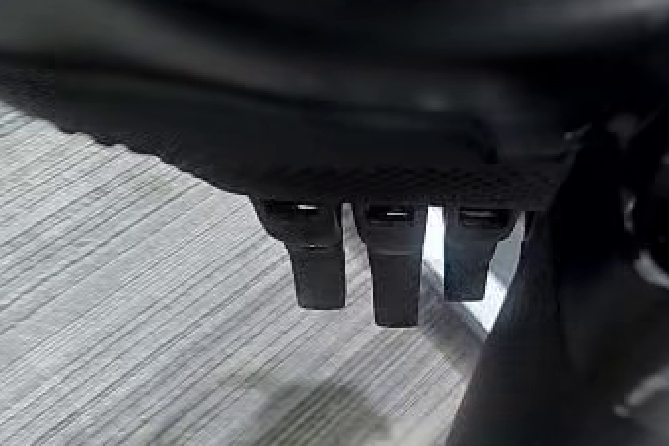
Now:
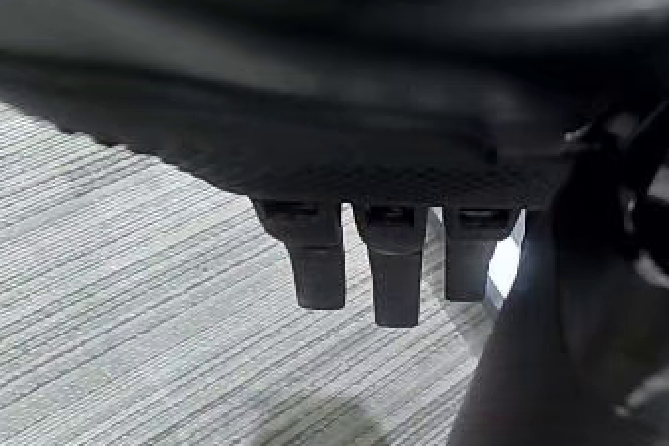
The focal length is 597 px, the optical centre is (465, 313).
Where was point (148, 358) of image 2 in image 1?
[37, 344]
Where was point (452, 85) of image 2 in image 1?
on the gripper
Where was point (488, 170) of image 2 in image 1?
on the gripper
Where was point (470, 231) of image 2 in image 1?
on the gripper
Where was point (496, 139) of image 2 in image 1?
on the gripper
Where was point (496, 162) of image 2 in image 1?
on the gripper
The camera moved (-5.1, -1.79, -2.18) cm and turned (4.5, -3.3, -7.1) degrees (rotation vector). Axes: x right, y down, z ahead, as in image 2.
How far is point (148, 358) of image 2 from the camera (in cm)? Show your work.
Same point in image 1: (37, 344)
Lens distortion: small
Without the rotation = (37, 344) rotated by (-4.5, 3.3, 7.1) degrees = (82, 340)
Disparity in x = 82 - 148 = -66 px
Pixels from centre = 82 - 465 = -383 px
Depth = (focal length · move right - pixels from centre · move ahead) / disparity = (597 · (-5.1) - (-383) · (-2.18)) / (-66) = (-3044.7 - 834.94) / (-66) = -3879.64 / (-66) = 58.8 cm
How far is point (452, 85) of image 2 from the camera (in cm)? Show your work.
Same point in image 1: it moves with the camera, so can't triangulate
Depth ≈ 5.5 cm
